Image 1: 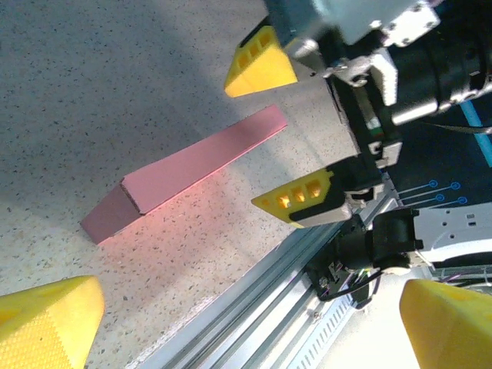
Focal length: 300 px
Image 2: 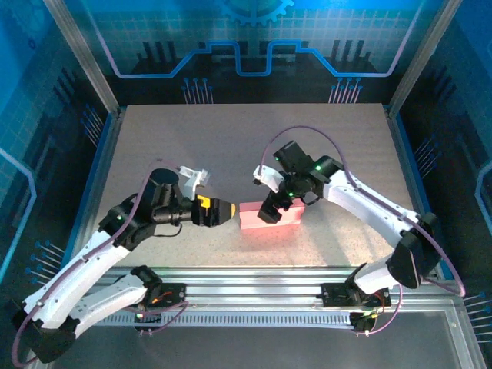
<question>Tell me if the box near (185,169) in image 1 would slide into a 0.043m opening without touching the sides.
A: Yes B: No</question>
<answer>A</answer>
